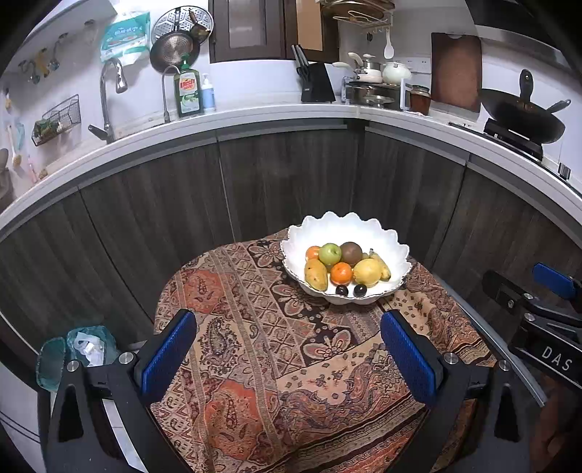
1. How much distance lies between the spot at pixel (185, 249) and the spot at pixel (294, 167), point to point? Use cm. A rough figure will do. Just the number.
40
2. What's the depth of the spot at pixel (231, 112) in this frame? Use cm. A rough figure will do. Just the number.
45
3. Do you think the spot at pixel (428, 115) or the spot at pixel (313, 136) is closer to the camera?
spot at pixel (313, 136)
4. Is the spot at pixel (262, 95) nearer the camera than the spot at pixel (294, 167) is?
no
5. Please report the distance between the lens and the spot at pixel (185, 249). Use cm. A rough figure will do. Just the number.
62
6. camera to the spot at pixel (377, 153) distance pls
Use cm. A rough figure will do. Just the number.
59
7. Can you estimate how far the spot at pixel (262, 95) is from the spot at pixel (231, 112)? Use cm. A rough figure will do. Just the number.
64
